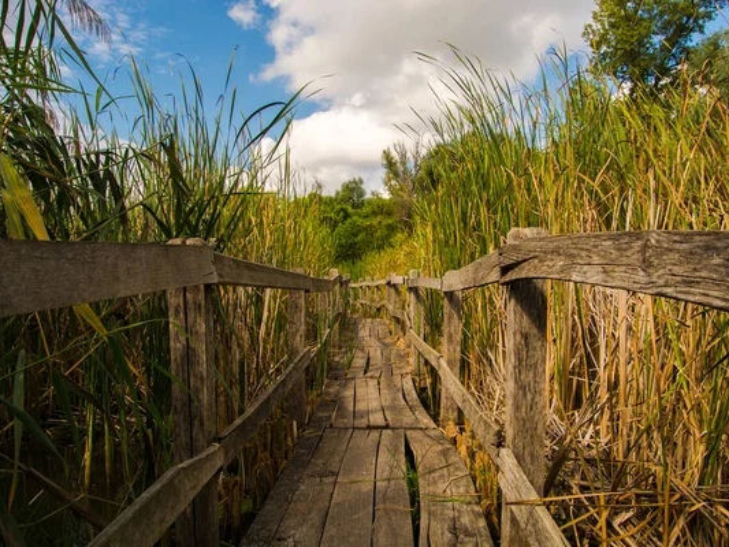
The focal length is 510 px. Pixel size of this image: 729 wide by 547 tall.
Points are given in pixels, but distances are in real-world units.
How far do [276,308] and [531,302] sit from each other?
183 cm

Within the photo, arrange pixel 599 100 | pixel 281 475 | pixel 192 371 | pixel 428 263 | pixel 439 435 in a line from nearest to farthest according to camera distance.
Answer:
pixel 192 371 < pixel 599 100 < pixel 281 475 < pixel 439 435 < pixel 428 263

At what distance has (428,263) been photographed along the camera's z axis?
4471 millimetres

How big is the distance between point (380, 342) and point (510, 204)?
529cm

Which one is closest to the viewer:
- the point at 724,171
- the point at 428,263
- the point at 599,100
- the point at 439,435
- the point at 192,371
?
the point at 724,171

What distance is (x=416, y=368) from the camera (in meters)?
4.85

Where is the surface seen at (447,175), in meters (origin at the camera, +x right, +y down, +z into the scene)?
(0.57, -0.67, 3.47)

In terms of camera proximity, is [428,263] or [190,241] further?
[428,263]

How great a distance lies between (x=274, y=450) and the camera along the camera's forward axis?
296 centimetres

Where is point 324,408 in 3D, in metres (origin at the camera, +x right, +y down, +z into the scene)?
(-0.30, 1.03, 3.92)

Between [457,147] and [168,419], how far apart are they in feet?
7.60

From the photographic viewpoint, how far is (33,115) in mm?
1266

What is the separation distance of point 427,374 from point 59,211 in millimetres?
3586

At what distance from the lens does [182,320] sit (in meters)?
1.58

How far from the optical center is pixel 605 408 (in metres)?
1.65

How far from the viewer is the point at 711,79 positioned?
1.46 metres

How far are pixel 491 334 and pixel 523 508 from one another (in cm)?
127

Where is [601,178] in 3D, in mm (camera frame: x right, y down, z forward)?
(921, -370, 1961)

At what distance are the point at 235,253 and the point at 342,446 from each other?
1307 millimetres

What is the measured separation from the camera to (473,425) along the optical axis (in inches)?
88.7

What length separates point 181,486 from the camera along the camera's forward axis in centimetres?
138

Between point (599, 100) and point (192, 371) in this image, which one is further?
point (599, 100)
